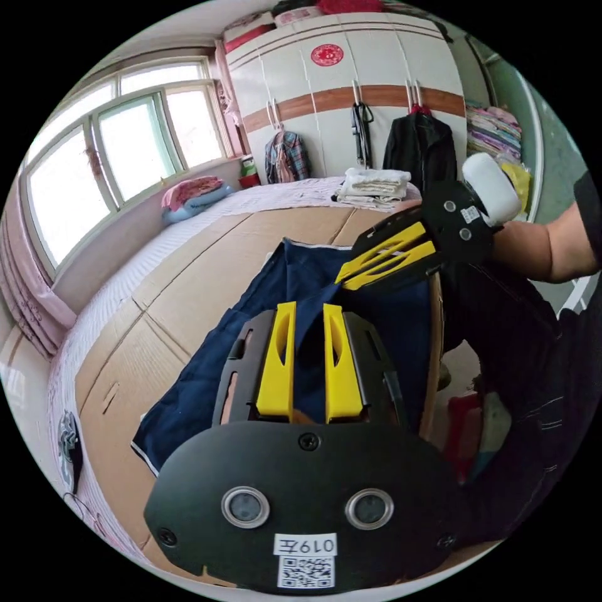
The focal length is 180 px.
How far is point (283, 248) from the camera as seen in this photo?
2.302 feet

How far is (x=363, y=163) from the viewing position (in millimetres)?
2372

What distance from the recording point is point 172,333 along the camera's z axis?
0.595 meters

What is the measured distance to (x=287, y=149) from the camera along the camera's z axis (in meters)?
2.563

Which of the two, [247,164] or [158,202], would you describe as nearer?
[158,202]

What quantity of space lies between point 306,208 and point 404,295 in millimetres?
989

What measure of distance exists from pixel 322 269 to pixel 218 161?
15.251ft

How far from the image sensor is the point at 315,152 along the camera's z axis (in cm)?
262.3

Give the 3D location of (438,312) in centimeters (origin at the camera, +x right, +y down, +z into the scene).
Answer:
(40.5, 2.1, 44.0)

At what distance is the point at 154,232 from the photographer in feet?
7.595

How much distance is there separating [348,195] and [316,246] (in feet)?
2.491

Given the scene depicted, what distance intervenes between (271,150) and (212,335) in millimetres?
3916

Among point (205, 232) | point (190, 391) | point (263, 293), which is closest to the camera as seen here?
point (190, 391)

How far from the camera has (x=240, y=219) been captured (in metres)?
1.332

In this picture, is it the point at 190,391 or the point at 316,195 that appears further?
the point at 316,195

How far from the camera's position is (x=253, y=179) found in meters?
3.497

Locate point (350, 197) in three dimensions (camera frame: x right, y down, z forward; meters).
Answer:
(0.353, -0.803, 1.147)

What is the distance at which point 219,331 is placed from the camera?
1.621 feet

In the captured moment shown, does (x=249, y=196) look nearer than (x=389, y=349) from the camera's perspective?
No

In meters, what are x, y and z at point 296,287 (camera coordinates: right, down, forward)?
(-0.022, -0.058, 0.565)

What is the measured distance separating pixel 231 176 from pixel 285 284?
4.430 meters

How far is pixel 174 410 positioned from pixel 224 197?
3.236 m

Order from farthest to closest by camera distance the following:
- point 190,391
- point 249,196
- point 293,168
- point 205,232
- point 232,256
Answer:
point 293,168 → point 249,196 → point 205,232 → point 232,256 → point 190,391
